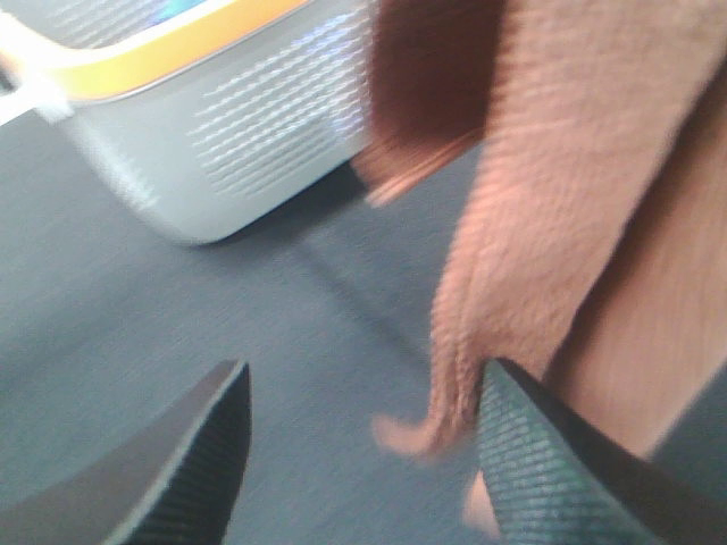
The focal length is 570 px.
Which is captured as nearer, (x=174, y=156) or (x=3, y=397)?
(x=174, y=156)

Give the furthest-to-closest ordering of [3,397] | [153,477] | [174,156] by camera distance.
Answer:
1. [3,397]
2. [174,156]
3. [153,477]

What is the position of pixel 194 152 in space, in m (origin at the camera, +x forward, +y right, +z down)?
(0.348, -0.103, -0.061)

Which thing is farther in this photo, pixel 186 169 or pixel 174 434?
pixel 186 169

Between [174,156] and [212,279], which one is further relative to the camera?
[212,279]

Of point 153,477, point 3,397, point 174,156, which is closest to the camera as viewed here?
point 153,477

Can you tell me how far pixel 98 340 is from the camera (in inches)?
16.22

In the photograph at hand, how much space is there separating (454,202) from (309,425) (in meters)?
0.202

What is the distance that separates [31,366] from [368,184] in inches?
11.09

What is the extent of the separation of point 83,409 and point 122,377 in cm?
3.0

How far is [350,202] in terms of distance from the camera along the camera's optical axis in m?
0.456

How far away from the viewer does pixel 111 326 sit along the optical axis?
1.366 ft

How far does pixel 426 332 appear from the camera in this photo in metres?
0.389

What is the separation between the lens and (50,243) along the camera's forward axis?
46.5 centimetres

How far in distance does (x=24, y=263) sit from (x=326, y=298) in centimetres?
24.9

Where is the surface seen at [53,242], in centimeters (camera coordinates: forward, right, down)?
(46.5, -25.1, -0.8)

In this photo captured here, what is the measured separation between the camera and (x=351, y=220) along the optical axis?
0.446 metres

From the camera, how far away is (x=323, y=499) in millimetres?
338

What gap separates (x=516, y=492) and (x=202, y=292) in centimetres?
35.2

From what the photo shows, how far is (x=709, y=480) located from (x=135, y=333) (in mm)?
375

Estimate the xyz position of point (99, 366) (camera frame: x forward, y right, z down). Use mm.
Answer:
(401, -185, 79)

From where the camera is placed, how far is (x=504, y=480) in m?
0.111

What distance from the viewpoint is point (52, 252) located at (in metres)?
0.460
